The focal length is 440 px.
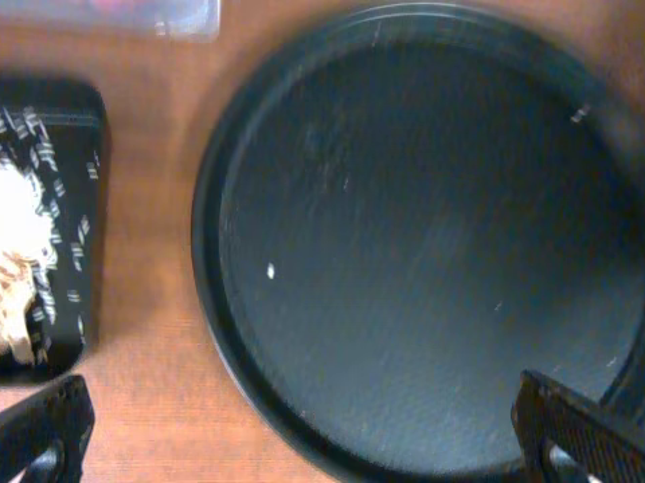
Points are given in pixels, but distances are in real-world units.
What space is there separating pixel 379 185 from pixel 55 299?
23.0cm

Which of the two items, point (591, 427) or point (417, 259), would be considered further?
point (417, 259)

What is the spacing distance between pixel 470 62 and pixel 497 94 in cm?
3.4

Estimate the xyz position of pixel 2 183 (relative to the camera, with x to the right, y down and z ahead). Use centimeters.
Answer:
(-21.0, -3.8, 27.5)

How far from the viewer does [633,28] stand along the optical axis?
393mm

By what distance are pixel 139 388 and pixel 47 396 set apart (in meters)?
0.212

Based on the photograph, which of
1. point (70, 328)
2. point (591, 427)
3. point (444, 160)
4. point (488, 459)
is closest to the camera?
point (591, 427)

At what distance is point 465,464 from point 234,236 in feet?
0.712

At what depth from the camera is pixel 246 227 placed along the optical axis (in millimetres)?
298

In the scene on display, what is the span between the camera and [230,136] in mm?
305

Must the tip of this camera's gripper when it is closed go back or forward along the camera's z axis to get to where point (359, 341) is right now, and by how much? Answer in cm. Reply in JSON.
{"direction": "forward", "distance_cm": 20.1}

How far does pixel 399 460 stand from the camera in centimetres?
28.5

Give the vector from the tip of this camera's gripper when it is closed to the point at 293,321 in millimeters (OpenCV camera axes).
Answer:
(-15, 20, 196)

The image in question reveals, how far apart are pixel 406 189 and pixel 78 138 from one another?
0.233 metres

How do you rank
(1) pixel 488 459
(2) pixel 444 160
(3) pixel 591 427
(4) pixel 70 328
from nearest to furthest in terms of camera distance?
(3) pixel 591 427
(4) pixel 70 328
(1) pixel 488 459
(2) pixel 444 160

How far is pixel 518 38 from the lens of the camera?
352 mm

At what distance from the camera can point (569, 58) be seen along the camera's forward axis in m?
0.351

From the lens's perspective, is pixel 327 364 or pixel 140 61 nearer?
pixel 327 364

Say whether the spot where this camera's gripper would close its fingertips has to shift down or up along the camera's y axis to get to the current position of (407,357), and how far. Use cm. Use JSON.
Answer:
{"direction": "down", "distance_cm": 4.5}

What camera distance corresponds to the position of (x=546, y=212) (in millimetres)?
339

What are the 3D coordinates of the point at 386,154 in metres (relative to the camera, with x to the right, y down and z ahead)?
(0.047, -0.064, 0.326)

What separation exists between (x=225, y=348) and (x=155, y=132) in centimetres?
15.9

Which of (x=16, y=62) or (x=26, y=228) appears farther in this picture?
(x=16, y=62)

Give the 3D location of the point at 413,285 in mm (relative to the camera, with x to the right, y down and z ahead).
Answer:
(64, 31, 310)

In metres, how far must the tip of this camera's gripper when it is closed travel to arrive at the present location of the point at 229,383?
0.201

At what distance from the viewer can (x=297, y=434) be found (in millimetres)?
268

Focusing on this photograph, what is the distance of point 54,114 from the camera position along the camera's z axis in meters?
0.291
